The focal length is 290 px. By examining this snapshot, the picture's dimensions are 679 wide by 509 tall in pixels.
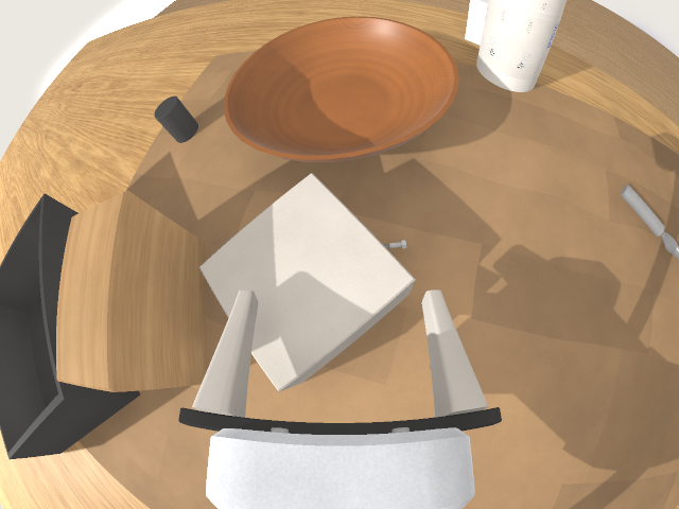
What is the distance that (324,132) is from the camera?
199mm

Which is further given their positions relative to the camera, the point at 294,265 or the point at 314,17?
the point at 314,17

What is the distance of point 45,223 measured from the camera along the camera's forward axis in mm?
150

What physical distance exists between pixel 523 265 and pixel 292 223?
136 millimetres

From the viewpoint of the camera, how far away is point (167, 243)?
0.480ft

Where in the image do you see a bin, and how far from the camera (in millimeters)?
(24,298), 196 millimeters

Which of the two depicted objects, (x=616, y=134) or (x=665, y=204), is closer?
(x=665, y=204)

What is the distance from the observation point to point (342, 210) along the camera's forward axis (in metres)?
0.14

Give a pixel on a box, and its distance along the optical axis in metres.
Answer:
[307,280], 0.130 metres

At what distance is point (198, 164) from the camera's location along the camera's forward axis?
8.51 inches

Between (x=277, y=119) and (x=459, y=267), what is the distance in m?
0.17

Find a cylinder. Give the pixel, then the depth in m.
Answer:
(176,119), 0.204 m

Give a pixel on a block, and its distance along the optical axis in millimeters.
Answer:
[131,300], 111 millimeters

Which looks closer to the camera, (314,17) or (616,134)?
(616,134)

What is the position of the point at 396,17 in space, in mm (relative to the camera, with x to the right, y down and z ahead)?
(64, -269, 252)

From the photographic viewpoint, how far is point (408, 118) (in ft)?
0.61

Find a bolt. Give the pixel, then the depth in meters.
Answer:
[398,244], 0.165 meters

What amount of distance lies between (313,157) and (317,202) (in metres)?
0.03

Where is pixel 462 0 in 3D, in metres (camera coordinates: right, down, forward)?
(1.005, -2.085, 1.611)

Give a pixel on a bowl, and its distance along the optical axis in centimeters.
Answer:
(341, 89), 21.2 centimeters

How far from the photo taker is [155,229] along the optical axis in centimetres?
13.7

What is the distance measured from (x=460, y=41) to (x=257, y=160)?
23.7 centimetres

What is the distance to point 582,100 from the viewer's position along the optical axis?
7.29 inches
